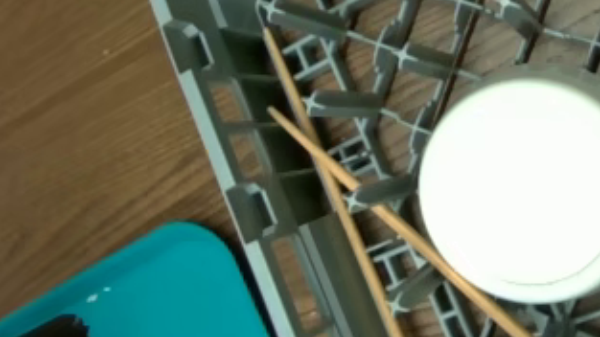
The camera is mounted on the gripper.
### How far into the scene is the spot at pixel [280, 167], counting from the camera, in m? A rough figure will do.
Somewhere near 0.37 m.

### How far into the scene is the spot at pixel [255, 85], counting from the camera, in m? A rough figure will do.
Somewhere near 0.38 m.

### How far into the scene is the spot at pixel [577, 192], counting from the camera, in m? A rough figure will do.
Somewhere near 0.24 m.

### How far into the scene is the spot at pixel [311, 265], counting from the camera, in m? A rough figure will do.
Somewhere near 0.35 m.

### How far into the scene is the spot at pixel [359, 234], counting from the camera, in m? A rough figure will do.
Somewhere near 0.39 m.

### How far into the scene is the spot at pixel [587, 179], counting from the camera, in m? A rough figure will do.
Somewhere near 0.24 m.

